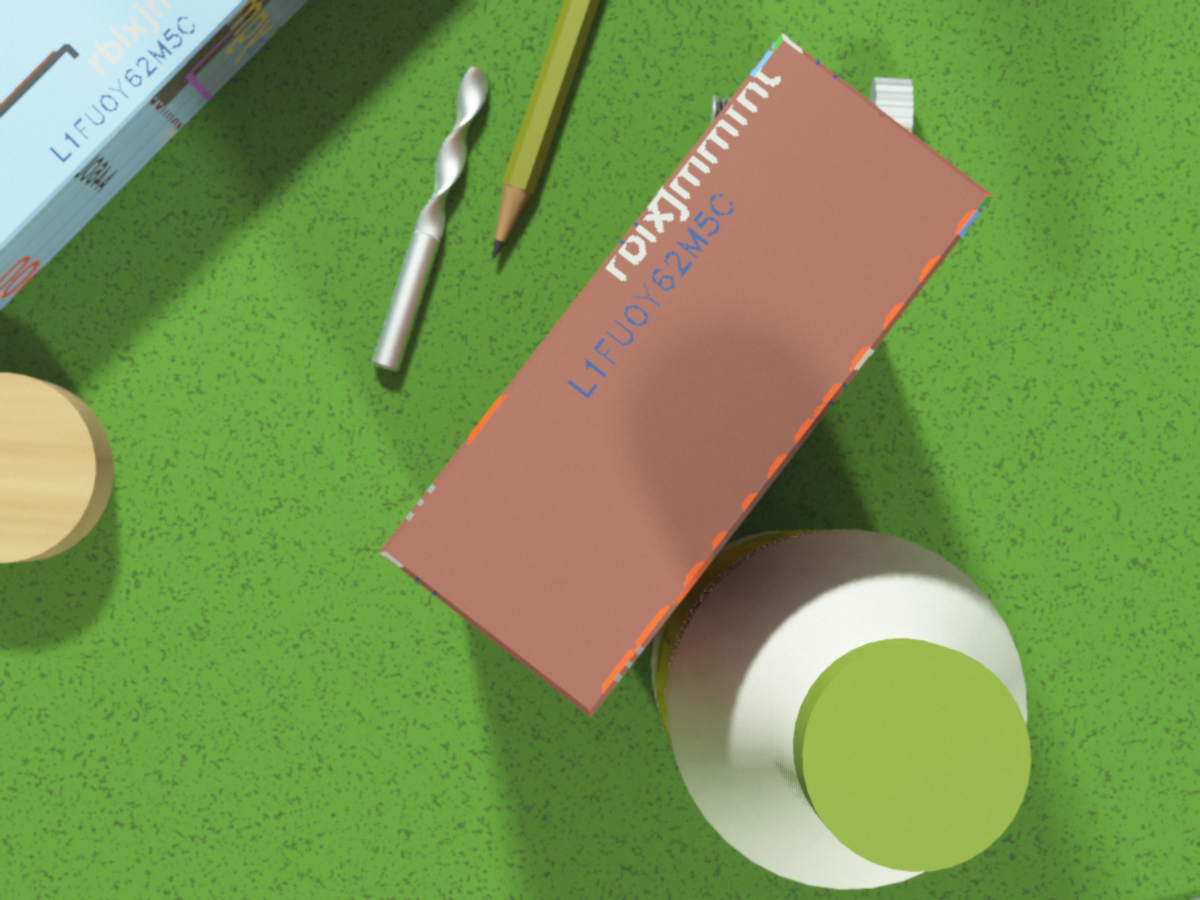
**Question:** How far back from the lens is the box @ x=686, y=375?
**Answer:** 15.3 in

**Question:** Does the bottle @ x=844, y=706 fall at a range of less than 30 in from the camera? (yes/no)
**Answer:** Yes

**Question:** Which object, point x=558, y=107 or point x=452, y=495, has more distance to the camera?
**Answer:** Point x=558, y=107

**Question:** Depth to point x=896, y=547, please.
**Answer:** 16.8 in

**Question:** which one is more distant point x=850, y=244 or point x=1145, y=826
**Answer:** Point x=1145, y=826

